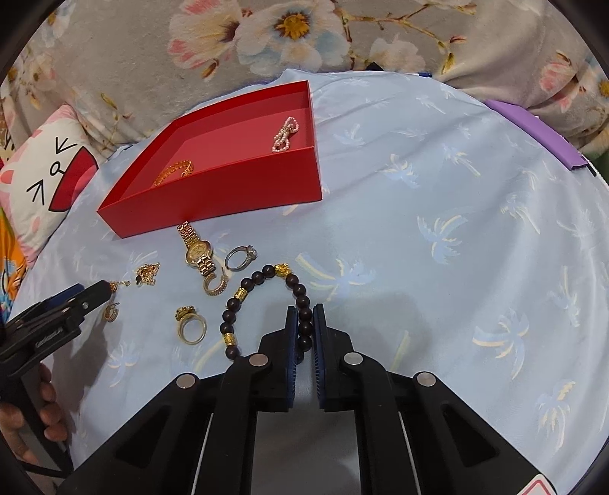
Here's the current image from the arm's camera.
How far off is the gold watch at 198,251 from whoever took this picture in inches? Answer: 6.6
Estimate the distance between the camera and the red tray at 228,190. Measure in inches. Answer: 6.9
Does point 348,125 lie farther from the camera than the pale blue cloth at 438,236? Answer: yes
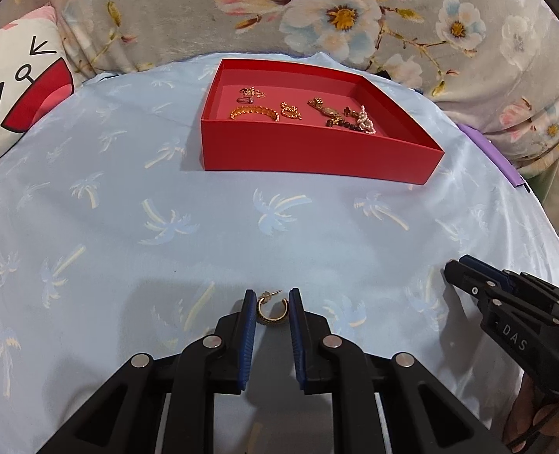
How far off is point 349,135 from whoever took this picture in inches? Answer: 7.1
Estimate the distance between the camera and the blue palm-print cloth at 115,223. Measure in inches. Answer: 5.7
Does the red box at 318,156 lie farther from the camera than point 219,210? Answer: yes
